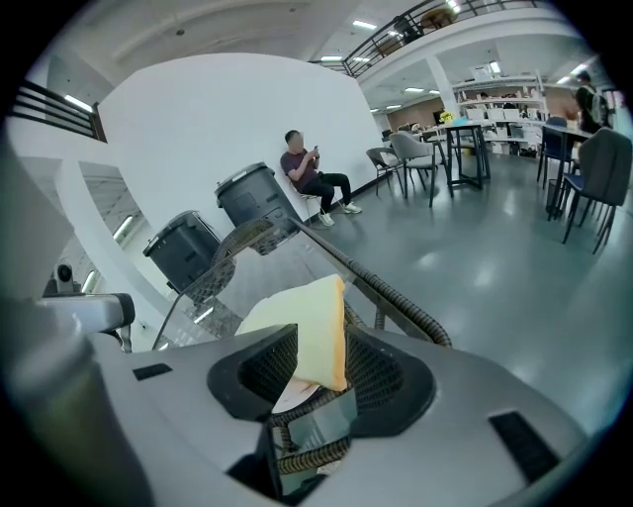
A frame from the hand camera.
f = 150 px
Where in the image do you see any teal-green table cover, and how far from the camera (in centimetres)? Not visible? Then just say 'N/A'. N/A
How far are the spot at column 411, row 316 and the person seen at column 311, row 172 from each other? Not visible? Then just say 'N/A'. about 195 cm
